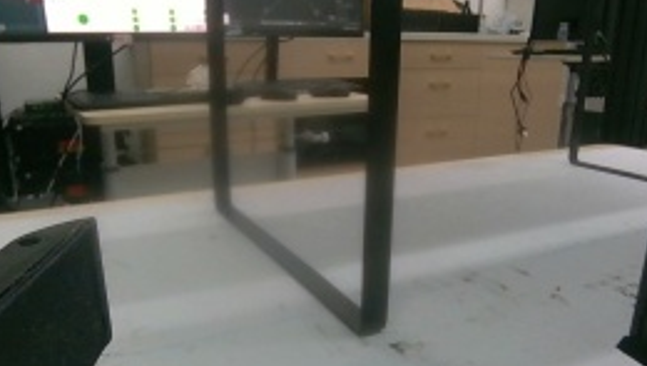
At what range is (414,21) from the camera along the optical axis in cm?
179.5

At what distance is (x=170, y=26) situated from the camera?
1.49 m

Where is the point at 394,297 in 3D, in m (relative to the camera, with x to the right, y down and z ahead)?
(0.032, 0.052, 0.243)

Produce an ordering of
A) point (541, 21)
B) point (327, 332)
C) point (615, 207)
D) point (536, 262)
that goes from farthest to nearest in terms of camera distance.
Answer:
point (541, 21) > point (615, 207) > point (536, 262) > point (327, 332)

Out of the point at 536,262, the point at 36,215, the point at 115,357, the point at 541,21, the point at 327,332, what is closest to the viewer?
the point at 115,357

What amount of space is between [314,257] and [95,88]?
142.7cm

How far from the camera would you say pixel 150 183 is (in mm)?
1281

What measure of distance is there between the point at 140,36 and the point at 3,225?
1.23 m

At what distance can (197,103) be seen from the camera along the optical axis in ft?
4.33

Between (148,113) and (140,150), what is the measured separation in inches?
5.62

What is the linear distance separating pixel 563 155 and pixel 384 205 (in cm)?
44.5

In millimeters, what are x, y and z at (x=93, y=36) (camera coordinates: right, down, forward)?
(-601, -383, 1394)

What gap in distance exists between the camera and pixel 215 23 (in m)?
0.34

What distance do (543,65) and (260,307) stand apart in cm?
168.4

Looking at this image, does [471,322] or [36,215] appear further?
[36,215]

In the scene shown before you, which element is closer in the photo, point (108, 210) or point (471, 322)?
point (471, 322)

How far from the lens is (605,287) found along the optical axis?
255 millimetres

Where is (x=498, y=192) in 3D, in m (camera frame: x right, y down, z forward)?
(0.134, 0.008, 0.418)

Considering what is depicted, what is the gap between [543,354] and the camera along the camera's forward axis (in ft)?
0.65

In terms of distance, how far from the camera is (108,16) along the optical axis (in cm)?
139.8

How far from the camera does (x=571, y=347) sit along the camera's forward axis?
0.20 metres

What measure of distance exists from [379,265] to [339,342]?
0.03 m

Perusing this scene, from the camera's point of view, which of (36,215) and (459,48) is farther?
(459,48)
